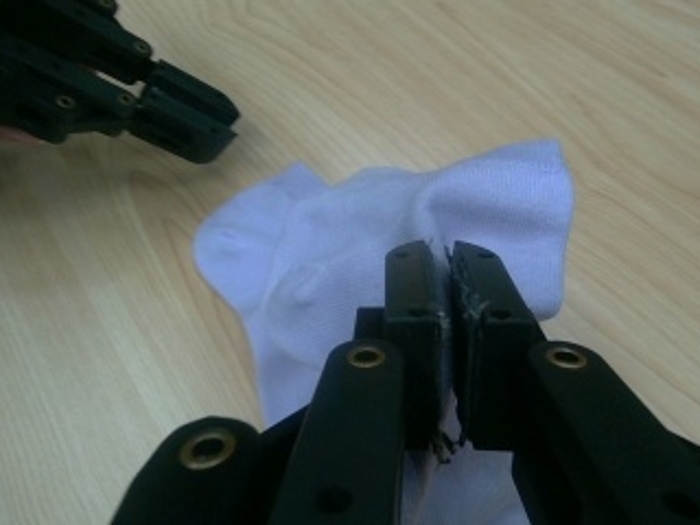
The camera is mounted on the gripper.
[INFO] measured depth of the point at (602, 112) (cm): 25.9
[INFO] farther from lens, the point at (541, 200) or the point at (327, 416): point at (541, 200)
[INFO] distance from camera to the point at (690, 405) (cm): 17.8
